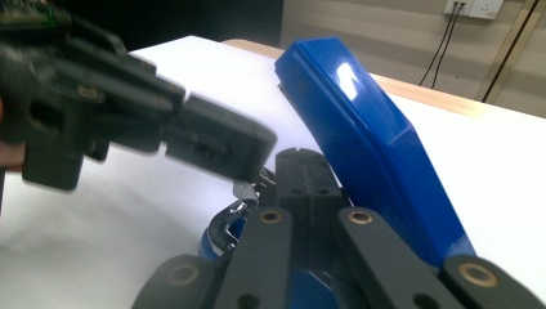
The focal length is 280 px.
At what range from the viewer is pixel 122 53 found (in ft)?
0.42

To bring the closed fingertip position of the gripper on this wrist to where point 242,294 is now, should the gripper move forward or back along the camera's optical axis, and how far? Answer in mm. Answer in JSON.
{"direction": "back", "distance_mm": 66}

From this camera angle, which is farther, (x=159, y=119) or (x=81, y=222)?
(x=81, y=222)

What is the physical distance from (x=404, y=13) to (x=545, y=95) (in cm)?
61.8

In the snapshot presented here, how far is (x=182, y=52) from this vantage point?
39.5 centimetres

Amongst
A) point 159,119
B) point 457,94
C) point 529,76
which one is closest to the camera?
point 159,119

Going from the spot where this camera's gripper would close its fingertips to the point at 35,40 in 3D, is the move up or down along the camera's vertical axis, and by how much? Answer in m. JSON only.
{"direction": "up", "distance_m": 0.050}

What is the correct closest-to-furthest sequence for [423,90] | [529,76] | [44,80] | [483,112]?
[44,80], [483,112], [423,90], [529,76]

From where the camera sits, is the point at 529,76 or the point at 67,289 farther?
the point at 529,76

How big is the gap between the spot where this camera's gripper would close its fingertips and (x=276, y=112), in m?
0.16

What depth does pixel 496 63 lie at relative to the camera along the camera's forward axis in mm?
1090

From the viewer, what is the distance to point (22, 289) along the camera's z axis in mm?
127

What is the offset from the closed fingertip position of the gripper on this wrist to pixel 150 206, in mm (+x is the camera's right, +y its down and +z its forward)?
(-82, 23, 55)

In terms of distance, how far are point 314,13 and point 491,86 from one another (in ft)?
2.73

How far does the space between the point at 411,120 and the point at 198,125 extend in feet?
0.71

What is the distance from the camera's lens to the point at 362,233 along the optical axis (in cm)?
6.3

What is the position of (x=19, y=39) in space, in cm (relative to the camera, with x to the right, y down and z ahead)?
(-8.6, -4.0, 9.5)

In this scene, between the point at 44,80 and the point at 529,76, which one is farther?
the point at 529,76

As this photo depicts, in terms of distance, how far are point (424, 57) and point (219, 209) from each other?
1.32 meters

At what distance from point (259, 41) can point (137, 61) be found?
3.439 feet

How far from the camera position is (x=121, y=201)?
17.0 centimetres

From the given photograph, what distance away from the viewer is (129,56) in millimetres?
130

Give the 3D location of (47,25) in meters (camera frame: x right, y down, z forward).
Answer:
(-0.087, -0.050, 0.107)

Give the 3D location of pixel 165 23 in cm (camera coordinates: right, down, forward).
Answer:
(-28.5, -35.2, 74.3)

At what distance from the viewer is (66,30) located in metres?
0.11

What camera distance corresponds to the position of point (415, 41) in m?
1.19

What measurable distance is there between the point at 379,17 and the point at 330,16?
0.747ft
